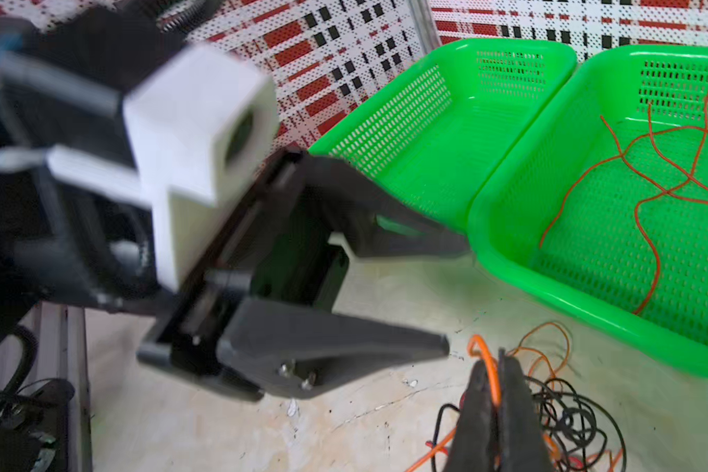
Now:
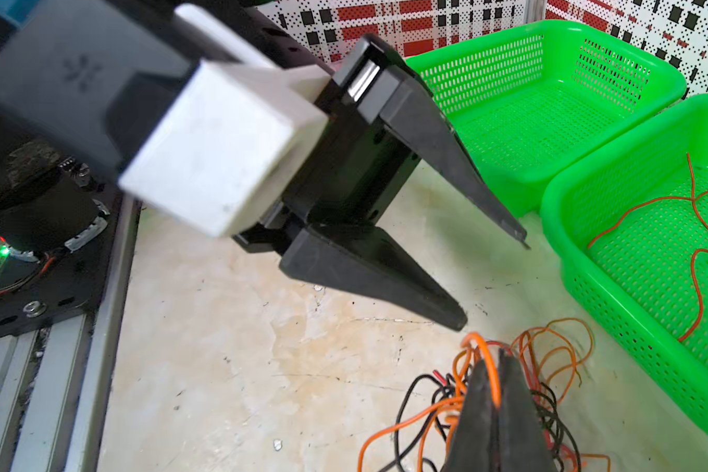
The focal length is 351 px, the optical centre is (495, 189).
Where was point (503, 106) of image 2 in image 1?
[425, 144]
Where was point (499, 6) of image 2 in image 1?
[394, 52]
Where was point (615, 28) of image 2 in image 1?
[503, 27]
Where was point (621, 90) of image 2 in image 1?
[530, 82]
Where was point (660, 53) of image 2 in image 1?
[550, 33]
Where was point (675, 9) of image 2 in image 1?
out of view
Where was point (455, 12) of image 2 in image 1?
[354, 77]
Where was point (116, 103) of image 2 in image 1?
moved
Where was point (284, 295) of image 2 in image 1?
[258, 436]
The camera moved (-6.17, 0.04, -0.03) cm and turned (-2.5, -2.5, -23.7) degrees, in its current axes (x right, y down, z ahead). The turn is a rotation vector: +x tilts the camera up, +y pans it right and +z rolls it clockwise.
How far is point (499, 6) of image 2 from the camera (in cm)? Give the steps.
Match in image 1: (394, 52)
Lens distortion: small, but non-square pixels can throw off triangulation
Estimated depth: about 80.1 cm
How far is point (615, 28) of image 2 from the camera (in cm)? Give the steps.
Match in image 1: (503, 27)
Lens distortion: small, but non-square pixels can throw off triangulation
Estimated depth: about 69.1 cm
